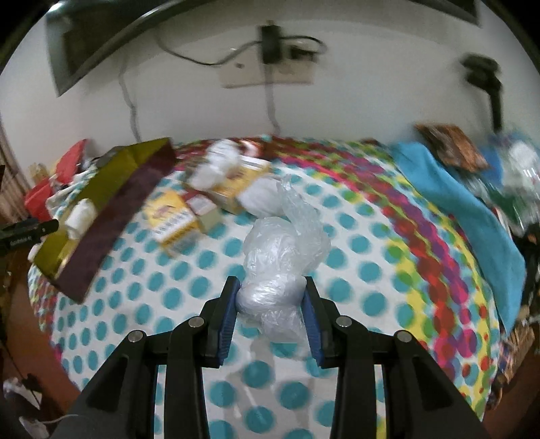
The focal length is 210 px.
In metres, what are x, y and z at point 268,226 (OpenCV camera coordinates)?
(-0.001, -0.002, 0.116)

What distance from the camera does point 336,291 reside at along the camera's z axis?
0.578 ft

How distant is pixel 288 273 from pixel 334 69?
0.357 metres

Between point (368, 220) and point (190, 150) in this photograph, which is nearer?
point (368, 220)

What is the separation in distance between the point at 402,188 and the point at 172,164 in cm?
40.4

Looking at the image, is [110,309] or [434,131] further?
[434,131]

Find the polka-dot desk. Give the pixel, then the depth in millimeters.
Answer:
(354, 270), 188 millimeters

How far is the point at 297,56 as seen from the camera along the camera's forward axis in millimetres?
251

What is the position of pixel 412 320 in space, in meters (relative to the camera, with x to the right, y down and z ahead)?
(0.130, 0.082, 0.144)

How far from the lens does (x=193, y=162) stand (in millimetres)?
268

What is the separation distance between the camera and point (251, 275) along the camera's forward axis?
105mm

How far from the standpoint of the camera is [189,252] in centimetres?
22.5

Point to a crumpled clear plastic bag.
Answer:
(284,243)

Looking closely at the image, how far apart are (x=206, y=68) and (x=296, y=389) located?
498mm

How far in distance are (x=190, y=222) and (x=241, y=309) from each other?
14.7 cm

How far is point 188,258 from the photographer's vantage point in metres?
0.220

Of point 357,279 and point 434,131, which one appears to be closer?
point 357,279

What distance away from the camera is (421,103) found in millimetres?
255

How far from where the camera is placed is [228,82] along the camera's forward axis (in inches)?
12.81
